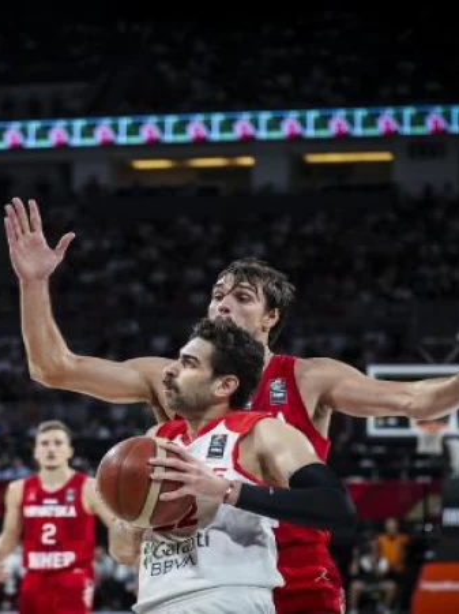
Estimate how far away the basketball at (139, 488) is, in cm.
468.4
